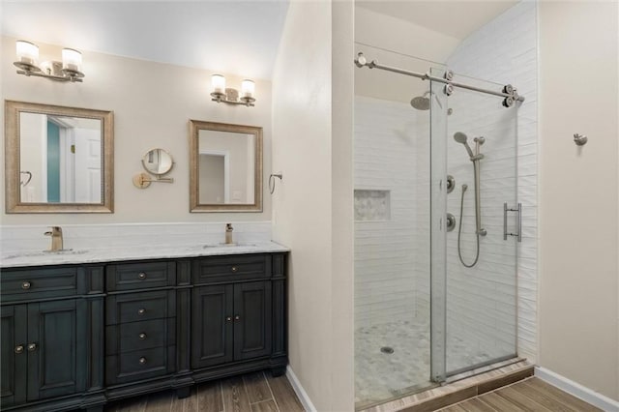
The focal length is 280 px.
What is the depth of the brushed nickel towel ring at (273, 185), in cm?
253.7
